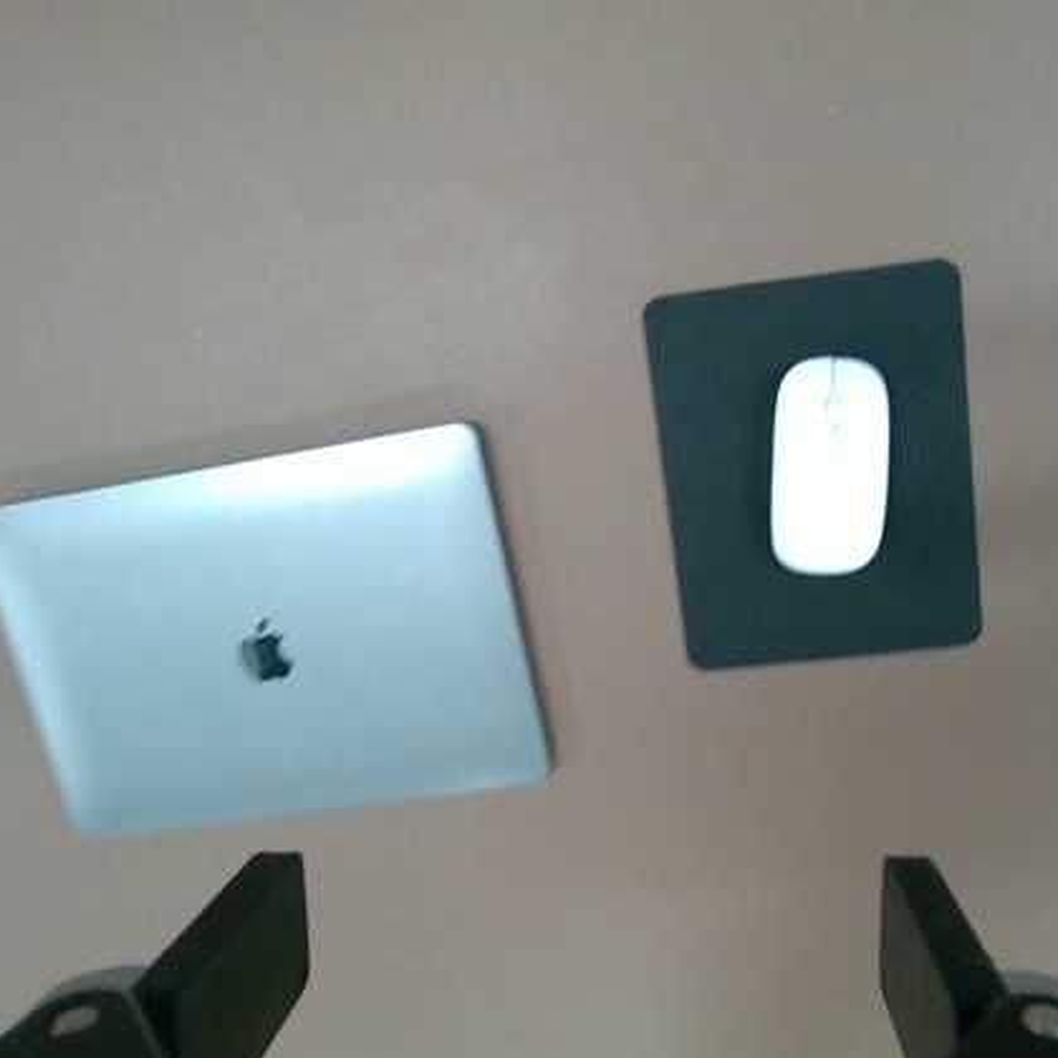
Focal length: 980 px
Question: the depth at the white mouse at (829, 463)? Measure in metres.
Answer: approx. 0.498 m

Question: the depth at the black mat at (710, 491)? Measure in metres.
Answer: approx. 0.533 m

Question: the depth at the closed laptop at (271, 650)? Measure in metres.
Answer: approx. 0.567 m

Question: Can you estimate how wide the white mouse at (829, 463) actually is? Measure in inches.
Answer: approx. 2.3 in

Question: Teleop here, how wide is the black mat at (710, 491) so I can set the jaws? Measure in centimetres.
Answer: approx. 16.4 cm

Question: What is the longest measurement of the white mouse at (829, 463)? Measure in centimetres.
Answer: approx. 11.3 cm

